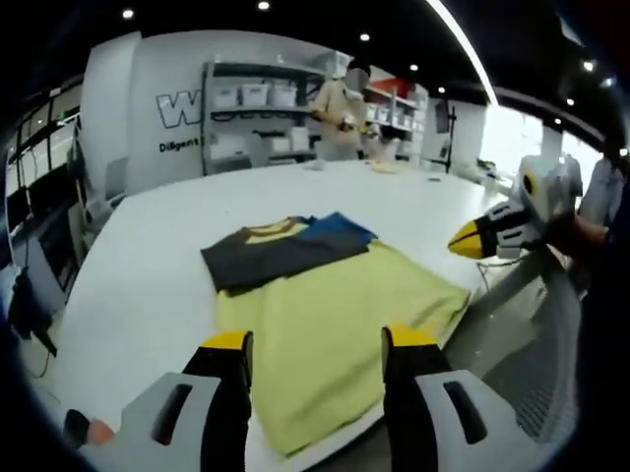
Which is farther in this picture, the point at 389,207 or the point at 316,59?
the point at 316,59

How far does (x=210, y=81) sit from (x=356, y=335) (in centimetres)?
228.1

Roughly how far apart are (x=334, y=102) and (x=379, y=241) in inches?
59.88

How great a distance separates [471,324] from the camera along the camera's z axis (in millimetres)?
242

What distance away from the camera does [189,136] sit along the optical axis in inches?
78.39

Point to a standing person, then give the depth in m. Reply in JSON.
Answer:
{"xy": [340, 113], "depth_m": 1.518}

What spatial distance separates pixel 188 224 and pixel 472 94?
621.0cm

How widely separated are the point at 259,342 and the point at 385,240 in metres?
0.351

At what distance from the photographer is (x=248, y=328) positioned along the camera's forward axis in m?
0.238

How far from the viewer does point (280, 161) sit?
218.3 cm

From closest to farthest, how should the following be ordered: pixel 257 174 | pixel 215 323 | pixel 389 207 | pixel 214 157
pixel 215 323
pixel 389 207
pixel 257 174
pixel 214 157

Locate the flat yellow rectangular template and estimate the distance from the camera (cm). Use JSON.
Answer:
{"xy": [330, 325], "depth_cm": 25.2}

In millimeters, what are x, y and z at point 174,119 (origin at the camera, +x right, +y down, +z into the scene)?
(-1736, -1388, 1768)

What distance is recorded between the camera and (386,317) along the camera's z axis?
266 millimetres

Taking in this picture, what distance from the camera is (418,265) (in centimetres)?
37.4

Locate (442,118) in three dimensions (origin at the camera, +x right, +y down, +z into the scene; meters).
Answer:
(1.297, -1.234, 1.674)

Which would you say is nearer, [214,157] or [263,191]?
[263,191]

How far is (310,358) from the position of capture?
209 millimetres

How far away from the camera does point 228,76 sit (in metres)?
1.871
